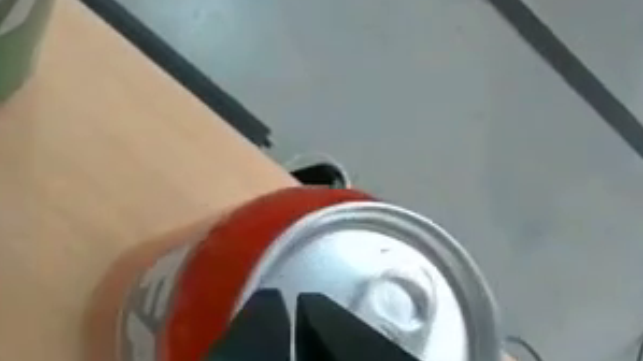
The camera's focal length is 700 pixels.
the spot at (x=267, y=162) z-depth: 258 mm
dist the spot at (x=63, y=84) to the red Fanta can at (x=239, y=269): 135 mm
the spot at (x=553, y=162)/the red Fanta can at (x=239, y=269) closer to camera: the red Fanta can at (x=239, y=269)
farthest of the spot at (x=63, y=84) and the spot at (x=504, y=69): the spot at (x=504, y=69)
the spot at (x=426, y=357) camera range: 127 mm
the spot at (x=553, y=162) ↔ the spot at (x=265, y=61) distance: 728 mm
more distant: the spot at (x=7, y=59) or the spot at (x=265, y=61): the spot at (x=265, y=61)
